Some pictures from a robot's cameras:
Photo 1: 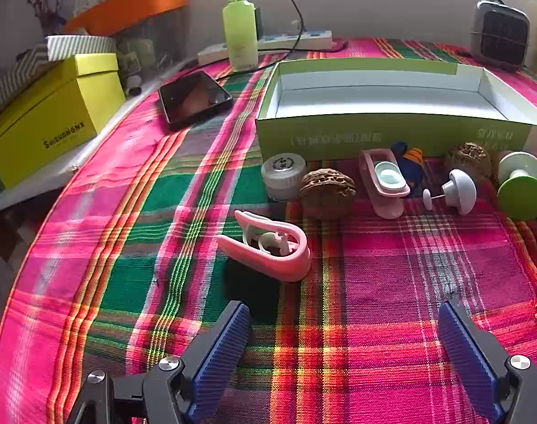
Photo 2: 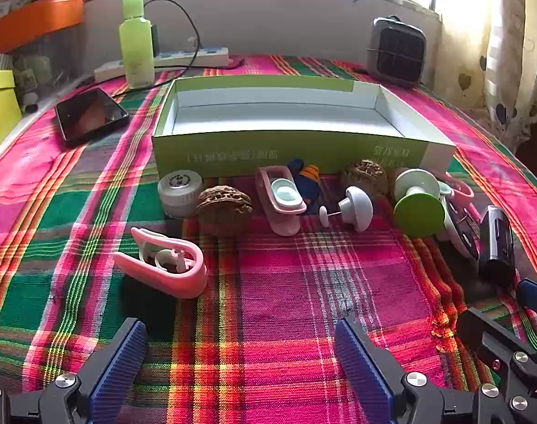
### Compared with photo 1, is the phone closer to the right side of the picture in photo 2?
no

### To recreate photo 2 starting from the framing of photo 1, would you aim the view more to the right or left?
right

